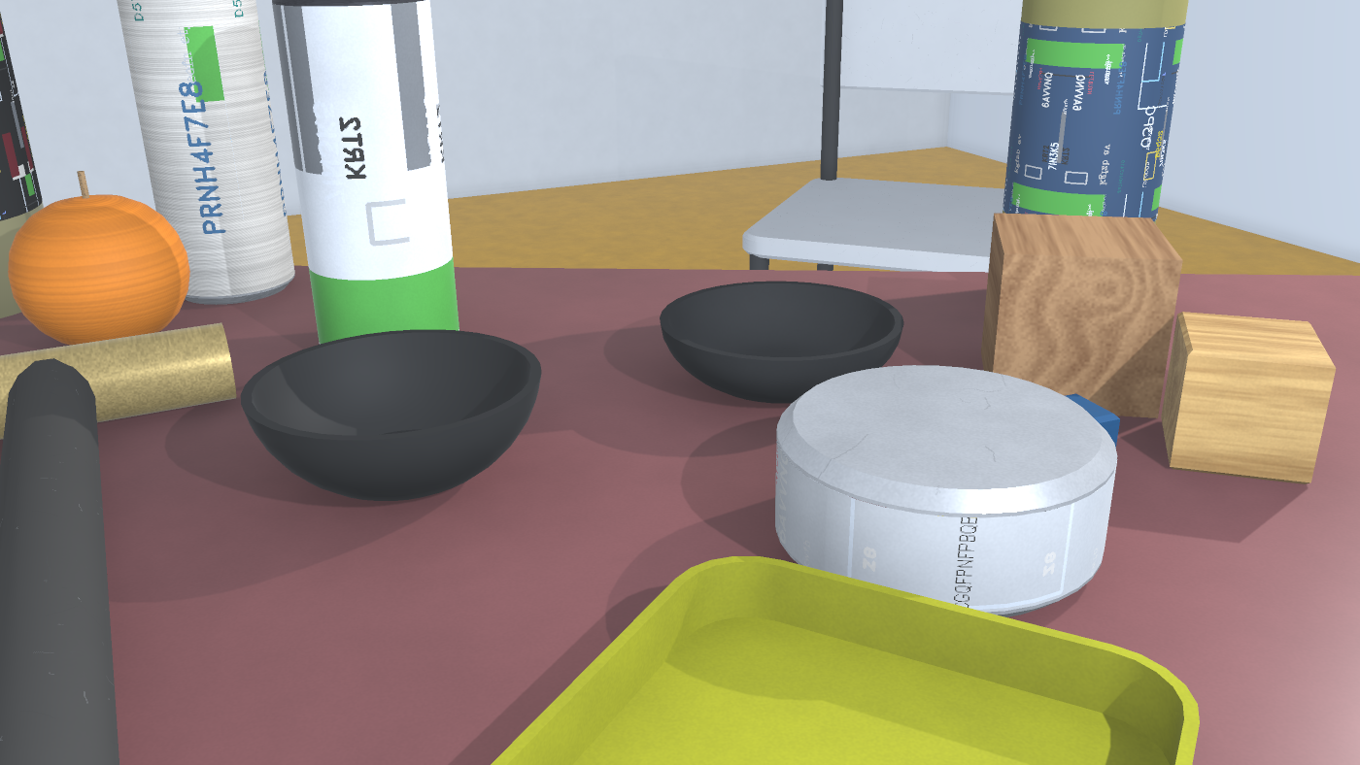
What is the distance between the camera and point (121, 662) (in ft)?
0.86

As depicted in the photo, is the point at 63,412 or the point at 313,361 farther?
the point at 313,361

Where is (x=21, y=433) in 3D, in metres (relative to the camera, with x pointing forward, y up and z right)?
(0.321, -0.014, -0.183)

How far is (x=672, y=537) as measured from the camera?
0.31 metres

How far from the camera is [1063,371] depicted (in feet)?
1.25

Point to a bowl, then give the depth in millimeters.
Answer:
(778, 334), 437 millimeters

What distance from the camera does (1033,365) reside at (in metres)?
0.38

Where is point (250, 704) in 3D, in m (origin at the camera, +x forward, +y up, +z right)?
(0.248, -0.069, -0.092)

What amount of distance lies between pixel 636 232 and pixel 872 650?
3.21 m

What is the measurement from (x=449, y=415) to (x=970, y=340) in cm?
20.6

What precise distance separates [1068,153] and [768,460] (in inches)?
7.28

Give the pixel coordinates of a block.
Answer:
(1245, 397)

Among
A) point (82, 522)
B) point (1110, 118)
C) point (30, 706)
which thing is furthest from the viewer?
point (1110, 118)

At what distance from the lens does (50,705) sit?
20.9cm

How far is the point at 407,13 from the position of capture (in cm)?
39.0

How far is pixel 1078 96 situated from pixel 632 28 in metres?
3.66

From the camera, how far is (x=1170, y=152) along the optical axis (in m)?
3.56

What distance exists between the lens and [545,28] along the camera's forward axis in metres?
3.79

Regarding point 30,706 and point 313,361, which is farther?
point 313,361
